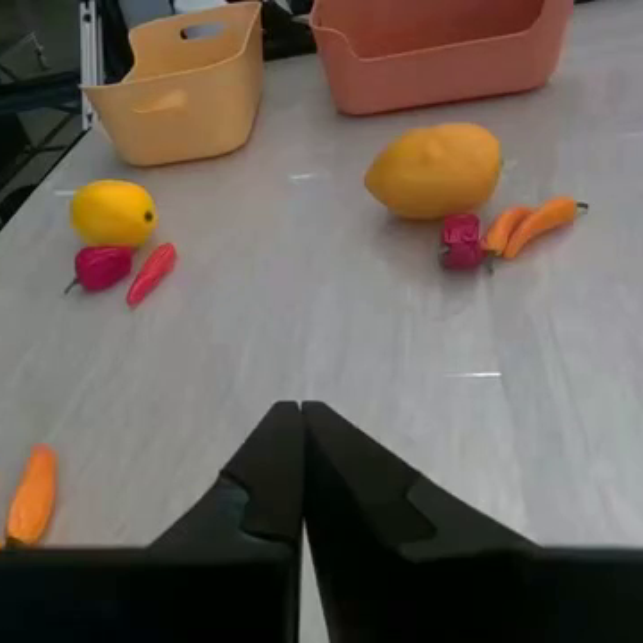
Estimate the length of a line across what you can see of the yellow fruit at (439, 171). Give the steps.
Actual size ≈ 7.7 cm
Endpoints: (365, 185), (500, 160)
Size in pixels = sqrt((500 - 365)^2 + (185 - 160)^2) = 137 px
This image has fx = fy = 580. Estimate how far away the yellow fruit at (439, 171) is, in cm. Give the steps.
Depth = focal length * actual size / size in pixels = 580 * 7.7 / 137 = 32.6 cm
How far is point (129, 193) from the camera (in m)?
0.392
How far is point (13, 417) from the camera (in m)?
0.314
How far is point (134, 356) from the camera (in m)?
0.330
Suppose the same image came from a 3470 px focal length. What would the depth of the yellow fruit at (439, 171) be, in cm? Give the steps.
Depth = focal length * actual size / size in pixels = 3470 * 7.7 / 137 = 195.0 cm
